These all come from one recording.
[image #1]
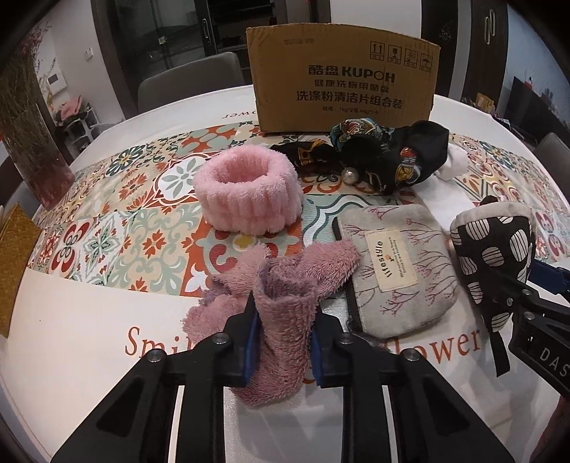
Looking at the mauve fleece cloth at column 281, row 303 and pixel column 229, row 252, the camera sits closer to the mauve fleece cloth at column 281, row 303.
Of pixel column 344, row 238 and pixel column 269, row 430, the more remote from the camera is pixel column 344, row 238.
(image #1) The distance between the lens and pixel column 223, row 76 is 50.0 cm.
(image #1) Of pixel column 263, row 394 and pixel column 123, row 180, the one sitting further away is pixel column 123, row 180.
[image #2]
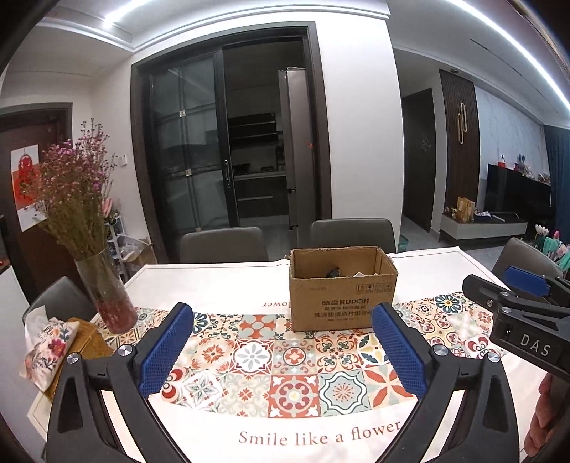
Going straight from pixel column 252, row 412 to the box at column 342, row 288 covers 30.1 cm.
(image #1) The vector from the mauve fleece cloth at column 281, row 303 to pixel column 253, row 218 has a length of 8.1 cm.
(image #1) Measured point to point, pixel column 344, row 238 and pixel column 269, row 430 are 13.9 cm apart.
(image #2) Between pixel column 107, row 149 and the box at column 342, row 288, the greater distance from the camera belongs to pixel column 107, row 149.
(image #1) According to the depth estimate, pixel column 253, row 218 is 15.1 cm from the camera.
